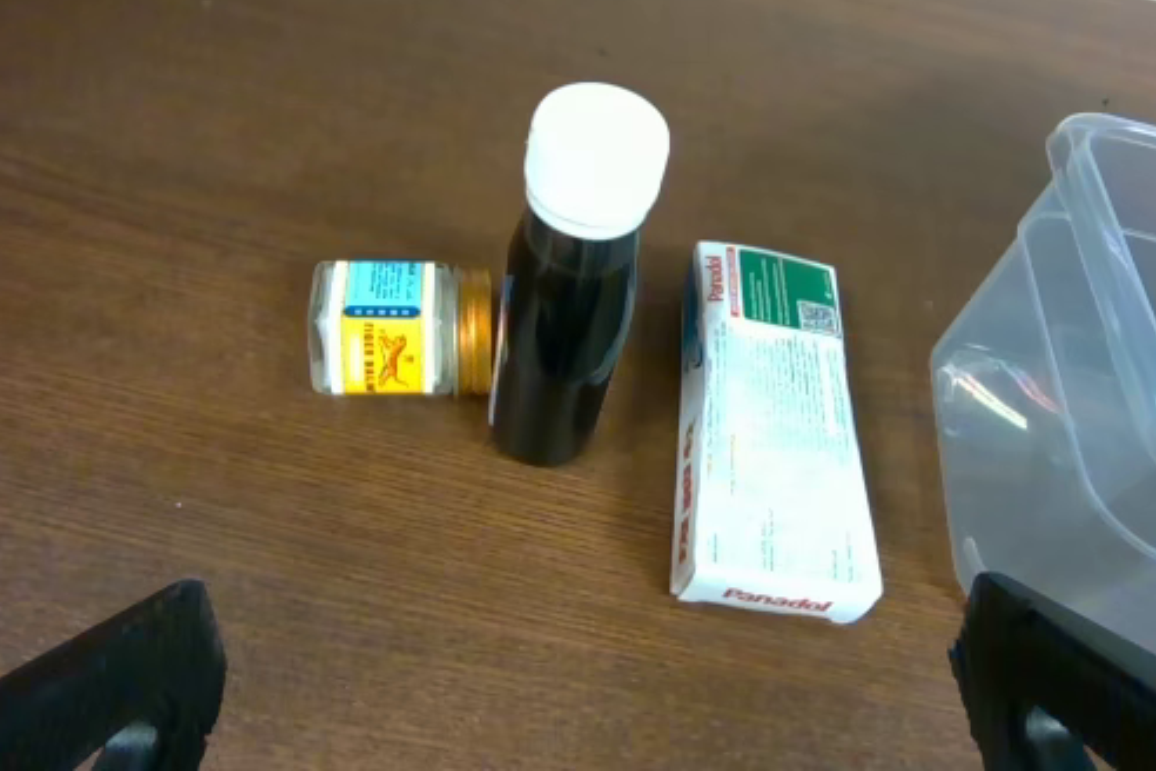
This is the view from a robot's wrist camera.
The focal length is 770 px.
Q: Suppose the robot wants the container at (x=1140, y=360) dead centre in its view. Should it rotate the camera right or left?
A: Right.
Q: Which edge of the photo, left or right, is the container at (x=1140, y=360) nearer to?
A: Right.
